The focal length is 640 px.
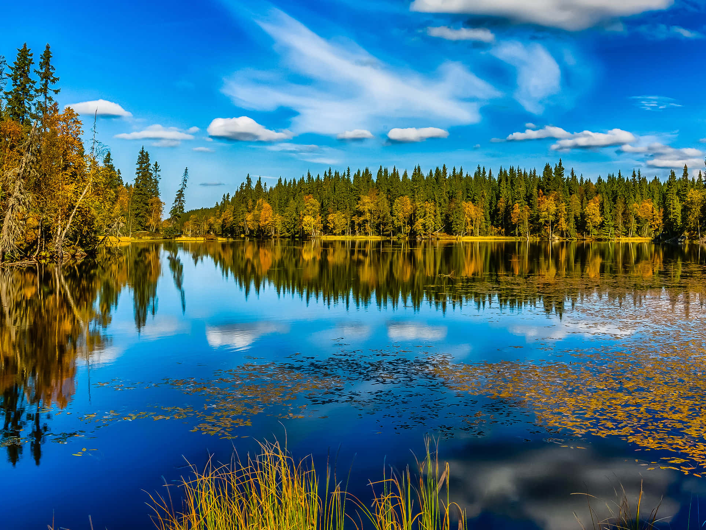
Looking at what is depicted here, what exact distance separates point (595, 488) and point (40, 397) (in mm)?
10425

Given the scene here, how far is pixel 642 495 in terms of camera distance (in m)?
7.46

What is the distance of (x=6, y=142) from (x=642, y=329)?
2015 inches

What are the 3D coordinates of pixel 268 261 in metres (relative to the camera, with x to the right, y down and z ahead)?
(-7.47, -0.31, 59.36)

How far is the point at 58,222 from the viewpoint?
2152 inches

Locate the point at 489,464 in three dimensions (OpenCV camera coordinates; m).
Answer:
(1.89, 2.75, 8.65)

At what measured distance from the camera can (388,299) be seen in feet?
91.9

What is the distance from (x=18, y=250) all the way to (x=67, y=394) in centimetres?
4489

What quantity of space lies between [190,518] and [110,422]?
4.88 metres

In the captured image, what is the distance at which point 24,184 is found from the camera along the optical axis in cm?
4882

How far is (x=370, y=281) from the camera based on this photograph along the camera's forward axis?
3636cm

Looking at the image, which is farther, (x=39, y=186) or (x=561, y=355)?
(x=39, y=186)

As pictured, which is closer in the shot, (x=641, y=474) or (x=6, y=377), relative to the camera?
(x=641, y=474)

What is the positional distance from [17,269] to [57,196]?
8.18m

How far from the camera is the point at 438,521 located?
6.45 m

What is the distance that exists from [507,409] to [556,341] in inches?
261

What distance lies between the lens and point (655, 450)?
346 inches

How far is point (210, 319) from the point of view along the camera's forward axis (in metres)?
23.4

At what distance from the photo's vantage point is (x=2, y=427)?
439 inches

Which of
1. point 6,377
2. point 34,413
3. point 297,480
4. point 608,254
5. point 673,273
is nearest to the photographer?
point 297,480

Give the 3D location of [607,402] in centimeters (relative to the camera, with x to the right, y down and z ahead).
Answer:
(462, 250, 1115)

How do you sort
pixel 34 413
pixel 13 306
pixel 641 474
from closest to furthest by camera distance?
pixel 641 474
pixel 34 413
pixel 13 306
